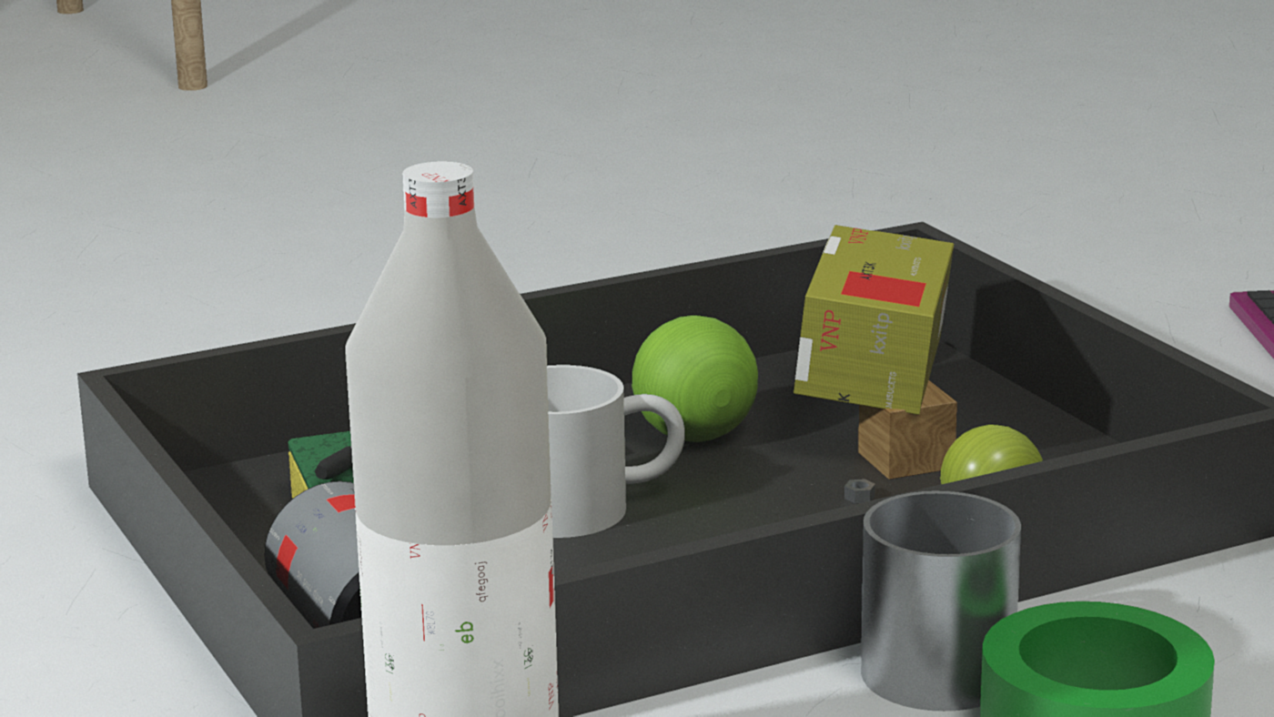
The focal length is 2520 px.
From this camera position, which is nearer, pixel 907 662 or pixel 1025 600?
pixel 907 662

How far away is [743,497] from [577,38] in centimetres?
116.3

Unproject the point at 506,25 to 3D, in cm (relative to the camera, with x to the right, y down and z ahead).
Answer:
(-13.7, -35.0, 264.7)

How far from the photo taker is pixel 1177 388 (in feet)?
4.950

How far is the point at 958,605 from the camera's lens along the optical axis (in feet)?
4.081

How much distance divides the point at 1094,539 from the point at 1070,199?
0.709m

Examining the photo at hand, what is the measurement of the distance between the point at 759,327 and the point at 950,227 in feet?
1.086

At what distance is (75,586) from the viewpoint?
141.5cm

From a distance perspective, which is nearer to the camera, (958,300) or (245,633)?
(245,633)

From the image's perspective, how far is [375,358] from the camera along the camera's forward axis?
1.078 metres

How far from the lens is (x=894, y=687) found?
4.169ft

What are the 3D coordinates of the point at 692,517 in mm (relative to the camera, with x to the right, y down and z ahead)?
(33, 93, 1480)

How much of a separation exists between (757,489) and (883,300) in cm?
13.6

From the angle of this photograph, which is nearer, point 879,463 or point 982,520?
point 982,520

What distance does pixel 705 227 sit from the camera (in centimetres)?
200.0

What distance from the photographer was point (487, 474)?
1.087m

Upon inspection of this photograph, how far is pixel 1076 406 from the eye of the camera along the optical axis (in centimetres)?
160.9
